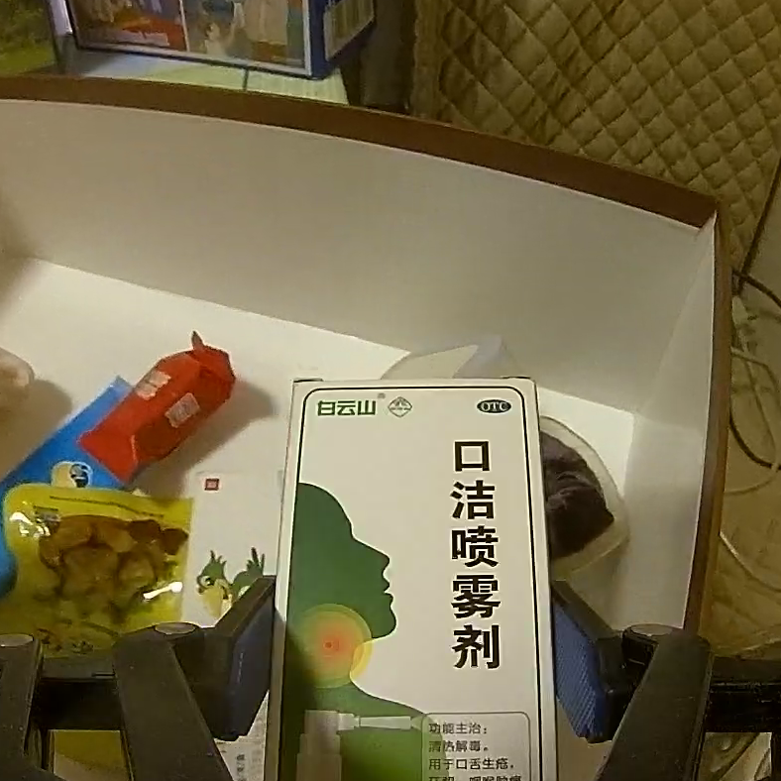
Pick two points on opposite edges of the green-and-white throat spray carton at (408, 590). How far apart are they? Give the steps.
True size: about 4.9 cm
Opposite edges: (278, 590), (550, 590)
Size in the image = 550 - 278 = 272 px
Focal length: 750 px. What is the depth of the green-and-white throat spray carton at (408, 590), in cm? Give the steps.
Depth = focal length * true size / size in the image = 750 * 4.9 / 272 = 13.5 cm
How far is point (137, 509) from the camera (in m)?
0.266
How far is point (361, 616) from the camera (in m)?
0.128
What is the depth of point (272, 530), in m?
0.245
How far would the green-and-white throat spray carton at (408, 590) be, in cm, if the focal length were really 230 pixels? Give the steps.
Depth = focal length * true size / size in the image = 230 * 4.9 / 272 = 4.1 cm
